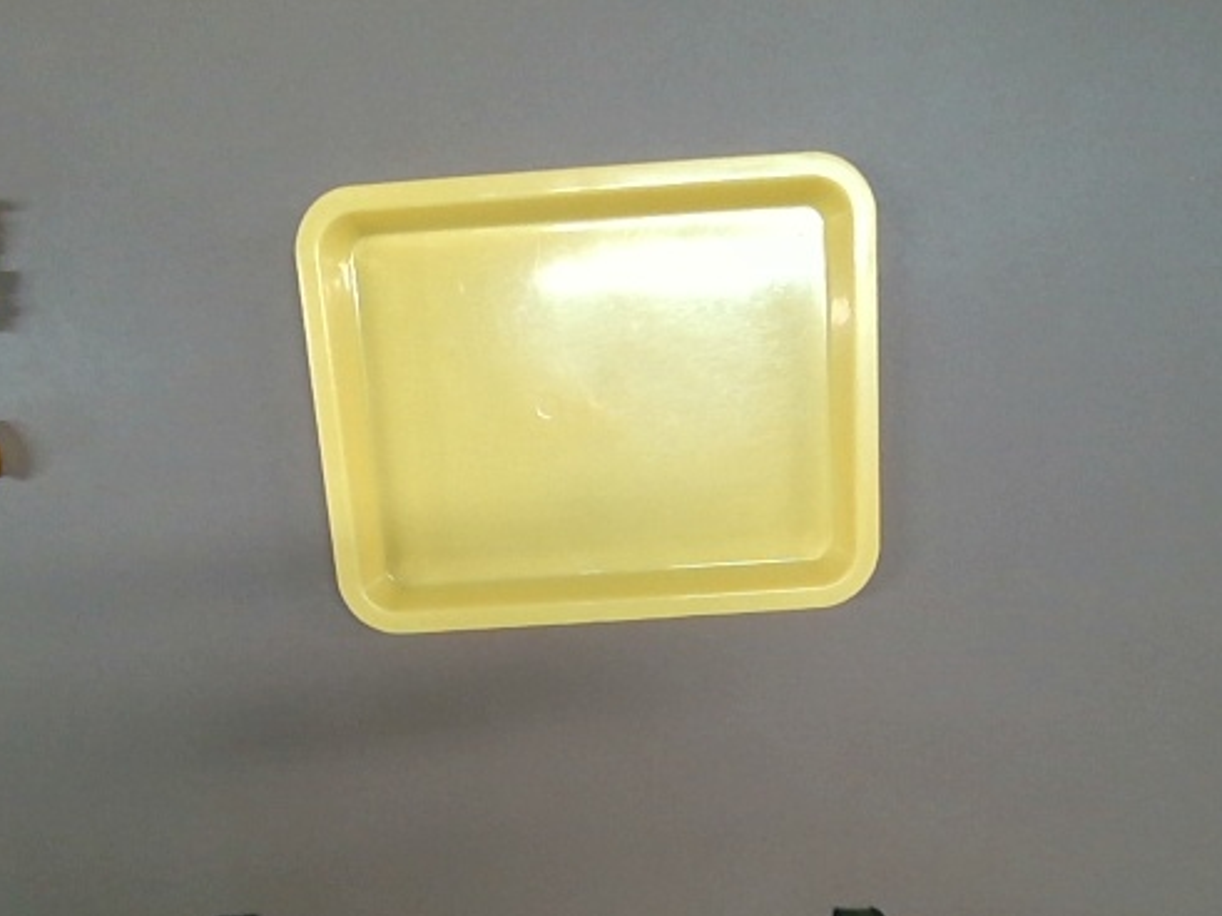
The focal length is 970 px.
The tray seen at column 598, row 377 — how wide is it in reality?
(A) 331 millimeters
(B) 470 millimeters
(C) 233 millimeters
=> A
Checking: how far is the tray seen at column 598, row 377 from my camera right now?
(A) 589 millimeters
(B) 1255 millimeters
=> A
